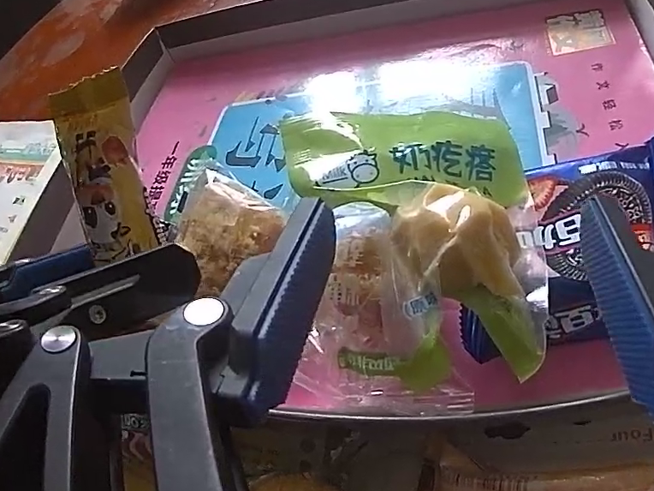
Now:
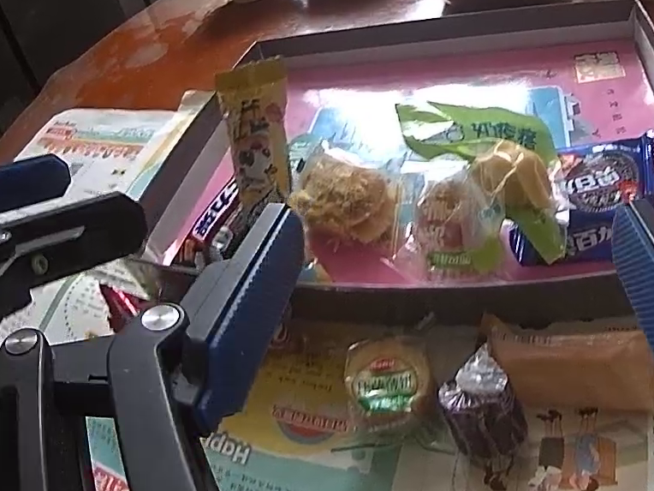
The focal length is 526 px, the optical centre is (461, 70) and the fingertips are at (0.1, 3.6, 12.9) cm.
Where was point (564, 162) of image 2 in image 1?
[538, 193]
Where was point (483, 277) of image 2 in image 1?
[420, 397]
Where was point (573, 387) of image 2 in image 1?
out of view
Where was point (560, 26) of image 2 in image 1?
out of view
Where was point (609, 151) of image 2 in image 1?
[606, 171]
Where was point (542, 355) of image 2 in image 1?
out of view
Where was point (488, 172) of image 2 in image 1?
[415, 239]
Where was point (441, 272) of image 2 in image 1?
[361, 381]
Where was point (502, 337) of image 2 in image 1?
[455, 480]
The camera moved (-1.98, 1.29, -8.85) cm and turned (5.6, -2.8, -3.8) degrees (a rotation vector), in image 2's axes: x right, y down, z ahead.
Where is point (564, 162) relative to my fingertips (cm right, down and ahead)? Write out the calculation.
Match in image 1: (538, 193)
Lens distortion: small
Without the rotation = (538, 193) rotated by (-5.6, 2.8, 3.8) degrees = (557, 256)
Parallax in y = 256 - 162 = 94 px
Pixels from centre = 256 - 70 = 186 px
Depth = (focal length * move down - pixels from centre * move ahead) / parallax = (526 * 1.29 - 186 * (-8.85)) / 94 = (678.54 - (-1646.1)) / 94 = 2324.64 / 94 = 24.7 cm
Right of the camera: about 5.0 cm
Down from the camera: about 4.4 cm
From the fingertips = (right, down, depth) - fingertips = (5.0, 4.4, 24.7) - (0.1, 3.6, 12.9) = (4.9, 0.8, 11.8) cm
Is that point where the fingertips would close? no
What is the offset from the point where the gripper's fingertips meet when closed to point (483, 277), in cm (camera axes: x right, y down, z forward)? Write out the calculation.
Match in image 1: (420, 397)
Lens distortion: too large to triangulate
Estimated depth: about 20.3 cm
Right of the camera: about 0.9 cm
Down from the camera: about 8.4 cm
From the fingertips = (right, down, depth) - fingertips = (0.9, 8.4, 20.3) - (0.1, 3.6, 12.9) = (0.8, 4.8, 7.4) cm
Is that point where the fingertips would close? no
